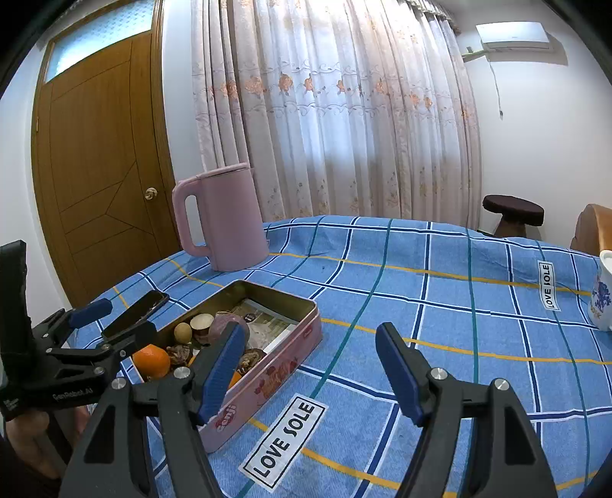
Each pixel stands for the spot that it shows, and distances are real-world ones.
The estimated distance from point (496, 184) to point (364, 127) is 1.670m.
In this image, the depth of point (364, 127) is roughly 1.182m.
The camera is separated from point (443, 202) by 1.727m.
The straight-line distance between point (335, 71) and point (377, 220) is 1.105m.
